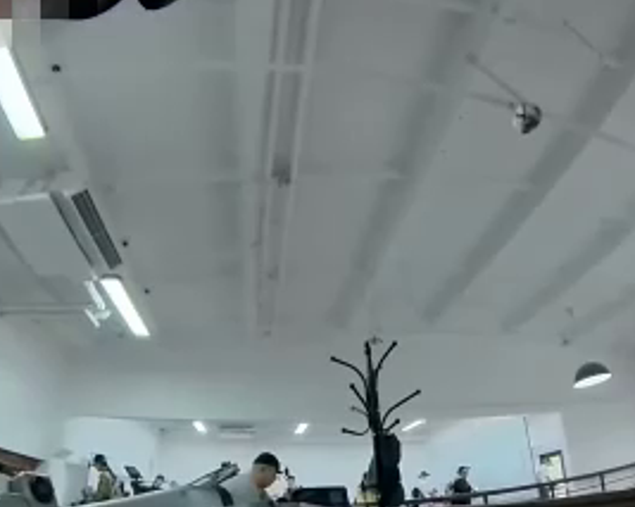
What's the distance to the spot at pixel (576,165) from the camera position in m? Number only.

3.63

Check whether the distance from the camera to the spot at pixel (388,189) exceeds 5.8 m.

no

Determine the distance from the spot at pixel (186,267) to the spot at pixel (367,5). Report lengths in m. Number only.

3.25

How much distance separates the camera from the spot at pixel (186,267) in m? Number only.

4.18

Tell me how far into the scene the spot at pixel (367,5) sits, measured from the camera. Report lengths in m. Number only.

2.45

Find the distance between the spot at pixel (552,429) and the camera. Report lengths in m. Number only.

6.20

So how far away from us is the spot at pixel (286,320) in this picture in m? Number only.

5.58

